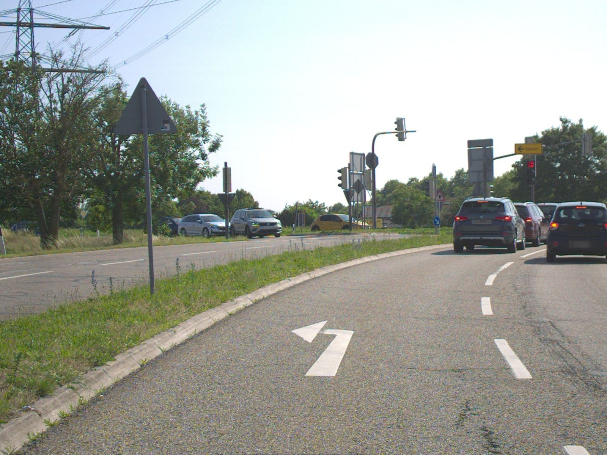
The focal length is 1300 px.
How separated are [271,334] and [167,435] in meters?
5.96

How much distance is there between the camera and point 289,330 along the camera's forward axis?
14.7 meters

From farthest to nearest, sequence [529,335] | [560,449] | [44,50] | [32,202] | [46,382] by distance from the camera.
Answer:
[32,202]
[44,50]
[529,335]
[46,382]
[560,449]

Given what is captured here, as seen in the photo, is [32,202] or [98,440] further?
[32,202]

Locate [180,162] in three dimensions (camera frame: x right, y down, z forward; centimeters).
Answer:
(-444, -233, 4704)

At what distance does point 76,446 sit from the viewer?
780cm

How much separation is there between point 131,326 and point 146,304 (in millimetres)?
2900

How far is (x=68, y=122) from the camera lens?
40623 millimetres

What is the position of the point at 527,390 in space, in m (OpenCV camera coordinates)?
(1.76, 1.27, 10.22)

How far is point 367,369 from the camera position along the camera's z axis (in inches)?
449

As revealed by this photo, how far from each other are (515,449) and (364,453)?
0.94m

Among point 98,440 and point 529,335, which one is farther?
point 529,335

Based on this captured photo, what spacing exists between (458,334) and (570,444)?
20.5 ft

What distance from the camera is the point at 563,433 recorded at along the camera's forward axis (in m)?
8.48

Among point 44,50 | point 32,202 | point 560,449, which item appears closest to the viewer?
point 560,449

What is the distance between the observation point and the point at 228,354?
40.9 feet

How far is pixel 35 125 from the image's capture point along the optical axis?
4149cm

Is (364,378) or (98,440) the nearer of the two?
(98,440)

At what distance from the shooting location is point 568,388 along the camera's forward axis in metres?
10.4

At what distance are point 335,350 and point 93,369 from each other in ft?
9.97

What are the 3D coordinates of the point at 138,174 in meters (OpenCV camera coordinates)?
(-5.96, -1.90, 46.95)

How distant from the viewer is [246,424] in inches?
339

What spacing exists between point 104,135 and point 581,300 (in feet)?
85.1
